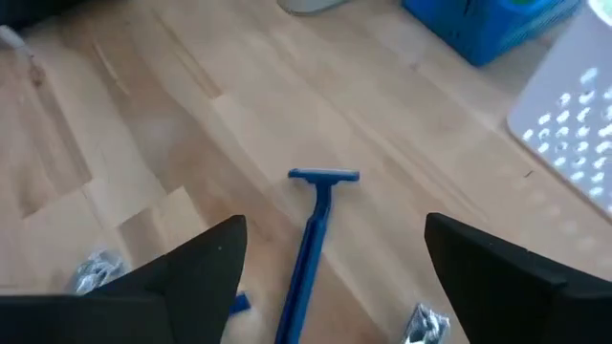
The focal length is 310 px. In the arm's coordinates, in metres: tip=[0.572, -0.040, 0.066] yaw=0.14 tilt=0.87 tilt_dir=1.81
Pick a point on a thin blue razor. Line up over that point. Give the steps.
Thin blue razor: pixel (308, 238)
Where the gripper would land: (344, 265)
Offset right in the picture ≈ -0.018 m
Offset up in the picture ≈ 0.013 m
Picture right, in the arm's axes = (cos(yaw), sin(yaw)) = (cos(0.14), sin(0.14)) = (0.990, 0.140)
Picture up, in the arm's axes = (-sin(yaw), cos(yaw)) = (-0.140, 0.990)
Move = offset right × picture right + offset up × picture up = -0.018 × (0.990, 0.140) + 0.013 × (-0.140, 0.990) = (-0.020, 0.010) m
Goal = tip + move = (0.572, -0.040) + (-0.020, 0.010) = (0.552, -0.030) m
Length of the move = √((-0.020)² + 0.010²) = 0.022 m
Lined up before the move (within 0.02 m)? 0.022 ≥ 0.02, so no
